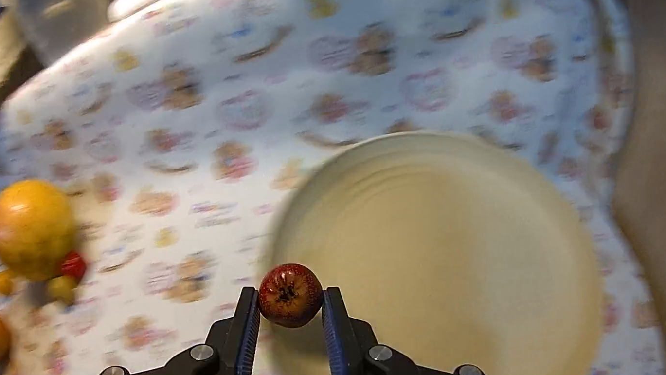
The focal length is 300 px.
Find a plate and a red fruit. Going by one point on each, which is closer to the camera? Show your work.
Plate: at (445, 243), depth ≈ 15.7 cm
Red fruit: at (291, 291), depth ≈ 11.0 cm
Depths: 11.0 < 15.7
Answer: red fruit
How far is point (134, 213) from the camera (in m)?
0.238
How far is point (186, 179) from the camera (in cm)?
23.8
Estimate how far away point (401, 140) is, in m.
0.192
